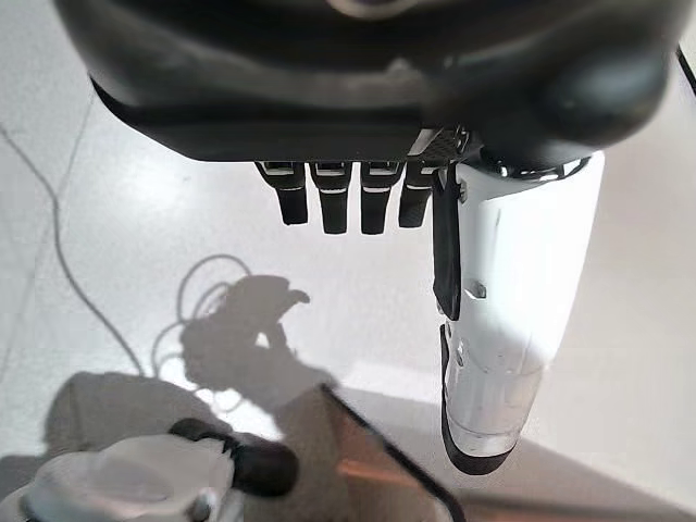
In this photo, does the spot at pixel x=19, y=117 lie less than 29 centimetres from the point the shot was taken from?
No
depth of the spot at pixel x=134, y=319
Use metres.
Roughly 0.49 metres
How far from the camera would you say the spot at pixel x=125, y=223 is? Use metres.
Roughly 0.52 metres
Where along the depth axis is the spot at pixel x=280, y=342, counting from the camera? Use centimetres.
Roughly 53 centimetres
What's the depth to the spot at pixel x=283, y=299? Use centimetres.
Roughly 55 centimetres
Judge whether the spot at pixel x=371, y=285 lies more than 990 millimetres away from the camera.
No
